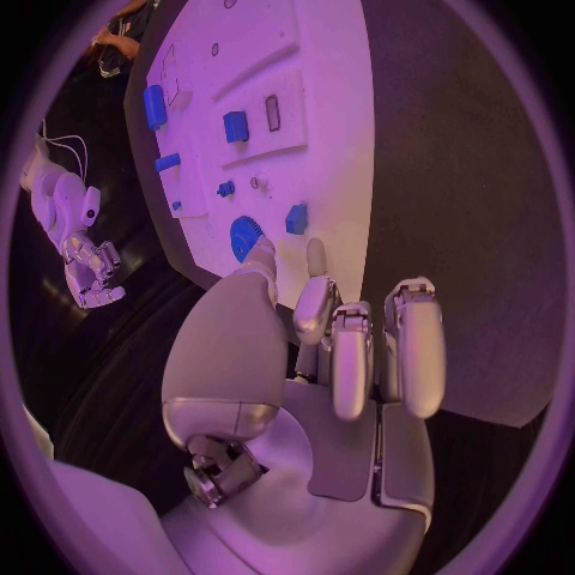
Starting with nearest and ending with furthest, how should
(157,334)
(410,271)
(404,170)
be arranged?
1. (404,170)
2. (410,271)
3. (157,334)

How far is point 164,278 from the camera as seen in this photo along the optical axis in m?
1.07

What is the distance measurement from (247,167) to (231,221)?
0.08 meters

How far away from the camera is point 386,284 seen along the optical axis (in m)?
0.14

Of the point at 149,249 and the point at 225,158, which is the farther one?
the point at 149,249

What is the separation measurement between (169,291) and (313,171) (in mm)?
1269

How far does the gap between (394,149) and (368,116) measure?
0.03 m

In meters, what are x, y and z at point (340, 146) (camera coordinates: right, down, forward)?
(0.039, -0.088, 0.105)

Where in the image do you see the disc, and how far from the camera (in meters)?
(246, 236), 0.196 meters

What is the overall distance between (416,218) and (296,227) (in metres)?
0.10

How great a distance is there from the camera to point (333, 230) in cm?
14.7

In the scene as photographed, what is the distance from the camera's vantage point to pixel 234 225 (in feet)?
0.67

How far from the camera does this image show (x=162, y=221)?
1.368ft

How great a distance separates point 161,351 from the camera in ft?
1.87

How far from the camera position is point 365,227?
128 millimetres

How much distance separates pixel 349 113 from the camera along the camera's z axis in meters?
0.09

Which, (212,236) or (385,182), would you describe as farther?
(212,236)

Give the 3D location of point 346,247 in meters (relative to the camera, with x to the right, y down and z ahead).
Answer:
(0.053, -0.031, 0.148)
